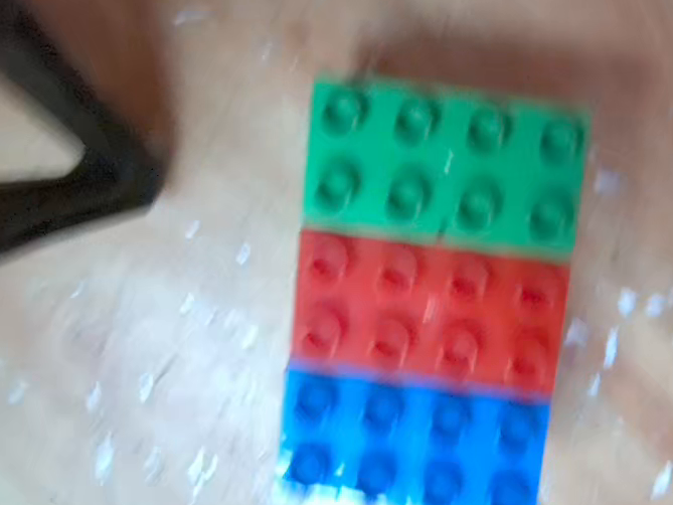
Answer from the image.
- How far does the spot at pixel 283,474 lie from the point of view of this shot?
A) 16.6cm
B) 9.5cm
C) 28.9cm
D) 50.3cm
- A
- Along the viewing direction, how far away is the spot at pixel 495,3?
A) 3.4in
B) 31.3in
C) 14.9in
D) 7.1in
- D
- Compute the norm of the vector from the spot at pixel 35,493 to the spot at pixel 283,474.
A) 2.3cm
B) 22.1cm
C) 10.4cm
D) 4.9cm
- C
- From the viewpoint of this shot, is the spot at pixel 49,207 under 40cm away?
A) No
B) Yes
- B
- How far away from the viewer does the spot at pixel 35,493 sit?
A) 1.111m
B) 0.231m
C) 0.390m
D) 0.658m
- B
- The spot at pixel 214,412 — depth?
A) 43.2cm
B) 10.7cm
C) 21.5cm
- C
